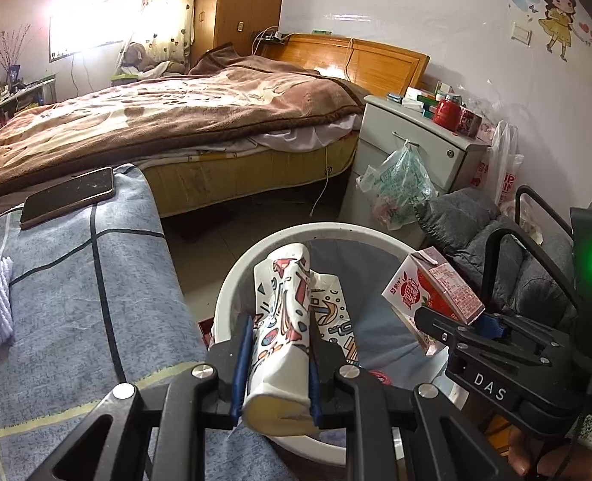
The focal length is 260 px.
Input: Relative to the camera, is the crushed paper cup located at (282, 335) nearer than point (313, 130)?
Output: yep
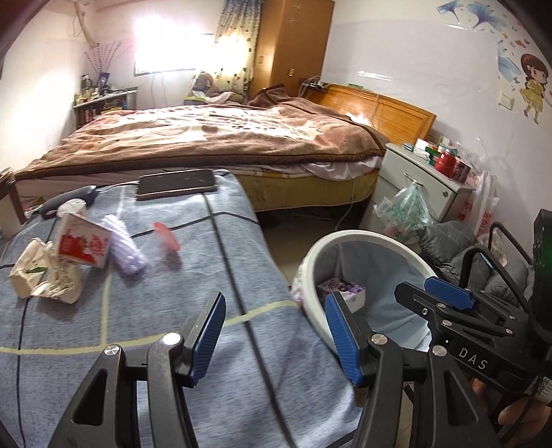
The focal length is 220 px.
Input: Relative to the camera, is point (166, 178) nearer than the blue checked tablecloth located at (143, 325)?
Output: nope
